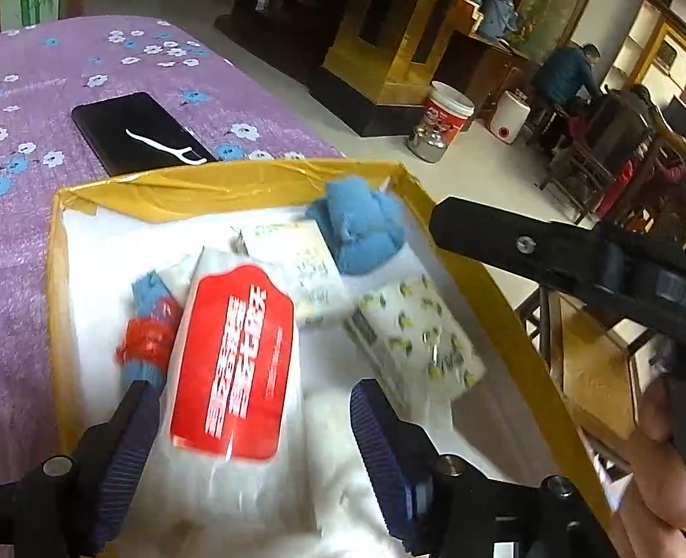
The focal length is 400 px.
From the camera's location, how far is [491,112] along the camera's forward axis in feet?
10.055

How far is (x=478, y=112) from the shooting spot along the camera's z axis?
2817 mm

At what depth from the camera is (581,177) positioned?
2.666 m

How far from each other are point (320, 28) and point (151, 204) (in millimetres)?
2693

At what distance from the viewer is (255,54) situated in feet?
7.866

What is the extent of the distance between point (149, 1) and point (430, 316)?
3973 mm

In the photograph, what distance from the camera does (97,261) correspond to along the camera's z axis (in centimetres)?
19.0

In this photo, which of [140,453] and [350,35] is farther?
[350,35]

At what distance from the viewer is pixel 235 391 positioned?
133 mm

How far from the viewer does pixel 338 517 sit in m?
0.142

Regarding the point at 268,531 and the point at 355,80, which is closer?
the point at 268,531

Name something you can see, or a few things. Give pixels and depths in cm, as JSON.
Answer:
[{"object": "yellow-rimmed box", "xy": [207, 190], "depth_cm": 21.8}, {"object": "floss pick", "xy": [156, 144], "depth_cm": 26.5}, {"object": "lemon-print tissue pack", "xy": [414, 333], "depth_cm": 20.6}, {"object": "red-and-white wet-wipe pack", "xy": [235, 358], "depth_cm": 13.8}]

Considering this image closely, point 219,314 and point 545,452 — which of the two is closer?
point 219,314

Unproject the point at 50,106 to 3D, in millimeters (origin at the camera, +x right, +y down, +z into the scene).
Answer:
(-254, -162, 265)

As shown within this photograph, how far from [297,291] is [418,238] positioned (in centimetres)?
11.6

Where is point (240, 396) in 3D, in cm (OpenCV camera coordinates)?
(-3.5, 4.2, 13.3)

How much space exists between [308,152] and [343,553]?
0.296 m

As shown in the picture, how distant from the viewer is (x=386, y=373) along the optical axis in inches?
7.96
